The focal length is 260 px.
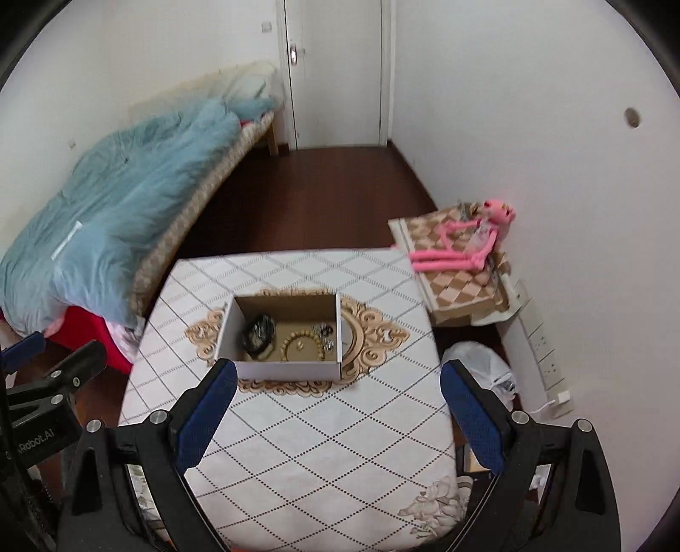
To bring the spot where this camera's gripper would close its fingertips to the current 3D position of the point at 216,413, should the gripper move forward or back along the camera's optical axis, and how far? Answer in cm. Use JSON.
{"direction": "back", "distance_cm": 4.4}

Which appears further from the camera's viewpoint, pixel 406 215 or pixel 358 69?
pixel 358 69

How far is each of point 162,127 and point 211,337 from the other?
6.070ft

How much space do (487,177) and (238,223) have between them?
4.320 ft

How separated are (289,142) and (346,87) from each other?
764 mm

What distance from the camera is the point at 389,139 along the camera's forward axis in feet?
7.202

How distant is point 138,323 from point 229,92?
6.850 feet

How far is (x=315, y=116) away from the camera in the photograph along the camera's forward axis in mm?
2005

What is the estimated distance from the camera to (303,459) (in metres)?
0.309

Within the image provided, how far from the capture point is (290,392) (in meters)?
0.377

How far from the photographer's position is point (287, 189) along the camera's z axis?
1701 mm

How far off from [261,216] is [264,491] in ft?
4.766

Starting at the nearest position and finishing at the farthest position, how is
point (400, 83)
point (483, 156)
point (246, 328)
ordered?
point (246, 328) → point (483, 156) → point (400, 83)

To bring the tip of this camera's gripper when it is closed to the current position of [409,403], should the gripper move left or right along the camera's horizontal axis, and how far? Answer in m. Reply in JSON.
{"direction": "right", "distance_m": 0.107}

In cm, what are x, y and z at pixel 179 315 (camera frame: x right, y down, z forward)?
(-32.9, 5.6, 47.5)

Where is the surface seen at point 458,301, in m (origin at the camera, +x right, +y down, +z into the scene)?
(0.375, 0.041, 0.757)

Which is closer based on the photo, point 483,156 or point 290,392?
point 290,392

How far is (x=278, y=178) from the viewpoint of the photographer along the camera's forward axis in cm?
181.4

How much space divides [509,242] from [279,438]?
0.860 m

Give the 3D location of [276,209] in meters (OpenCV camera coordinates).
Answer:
(-0.379, -0.482, 1.527)

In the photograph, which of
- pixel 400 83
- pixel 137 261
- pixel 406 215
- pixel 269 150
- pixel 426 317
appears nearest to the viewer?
pixel 426 317

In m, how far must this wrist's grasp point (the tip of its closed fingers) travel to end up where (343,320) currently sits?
0.334

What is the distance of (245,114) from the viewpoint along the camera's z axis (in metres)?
1.495

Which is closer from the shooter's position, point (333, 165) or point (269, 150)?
point (333, 165)

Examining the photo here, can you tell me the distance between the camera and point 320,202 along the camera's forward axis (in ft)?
5.105

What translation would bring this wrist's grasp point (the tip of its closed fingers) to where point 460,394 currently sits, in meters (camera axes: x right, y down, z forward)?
(0.048, 0.006, -0.039)

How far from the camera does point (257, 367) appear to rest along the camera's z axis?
1.127 feet
